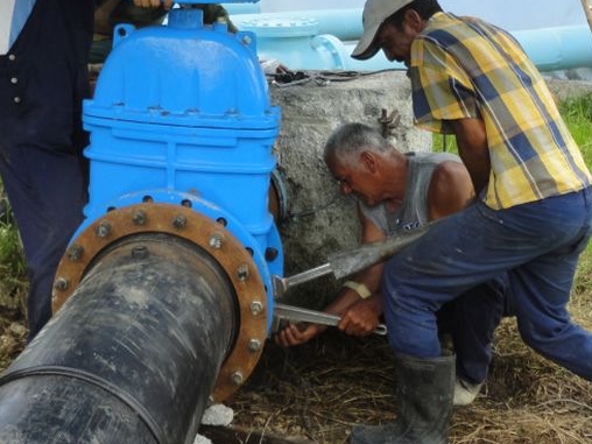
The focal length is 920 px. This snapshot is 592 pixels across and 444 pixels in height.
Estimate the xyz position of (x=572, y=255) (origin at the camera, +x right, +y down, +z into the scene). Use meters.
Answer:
(0.90, 0.11, 2.97)

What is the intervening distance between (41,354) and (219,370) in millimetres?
722

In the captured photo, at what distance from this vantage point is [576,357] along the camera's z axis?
2998 millimetres

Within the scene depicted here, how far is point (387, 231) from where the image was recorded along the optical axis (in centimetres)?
333

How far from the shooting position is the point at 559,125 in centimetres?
285

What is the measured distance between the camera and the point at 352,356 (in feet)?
12.3

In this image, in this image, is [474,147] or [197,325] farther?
[474,147]

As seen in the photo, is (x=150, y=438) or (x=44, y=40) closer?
(x=150, y=438)

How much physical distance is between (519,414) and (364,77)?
5.30ft

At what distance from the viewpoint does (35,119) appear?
311cm

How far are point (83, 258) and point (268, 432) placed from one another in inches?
35.7

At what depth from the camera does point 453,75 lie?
276cm

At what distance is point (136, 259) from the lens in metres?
2.36

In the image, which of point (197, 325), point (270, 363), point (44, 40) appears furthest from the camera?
point (270, 363)

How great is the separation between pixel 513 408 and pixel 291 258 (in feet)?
3.36

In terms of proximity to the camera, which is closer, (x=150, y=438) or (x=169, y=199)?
(x=150, y=438)

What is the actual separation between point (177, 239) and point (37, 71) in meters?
0.96

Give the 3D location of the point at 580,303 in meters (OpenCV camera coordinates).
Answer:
(1.33, 0.38, 4.26)

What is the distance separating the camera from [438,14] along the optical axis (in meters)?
2.95

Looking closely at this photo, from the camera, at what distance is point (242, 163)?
8.68 ft

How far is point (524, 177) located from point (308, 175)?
107cm

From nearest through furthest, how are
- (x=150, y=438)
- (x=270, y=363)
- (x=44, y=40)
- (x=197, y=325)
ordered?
(x=150, y=438) < (x=197, y=325) < (x=44, y=40) < (x=270, y=363)

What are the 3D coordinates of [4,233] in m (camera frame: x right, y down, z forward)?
(-1.45, 0.06, 4.63)
